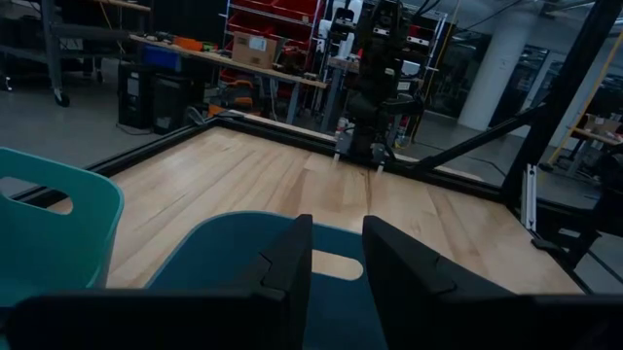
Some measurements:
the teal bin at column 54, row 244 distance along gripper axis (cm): 12.0
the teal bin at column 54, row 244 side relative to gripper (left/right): left
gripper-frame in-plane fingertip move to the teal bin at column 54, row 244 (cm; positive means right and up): [-21.9, -8.1]
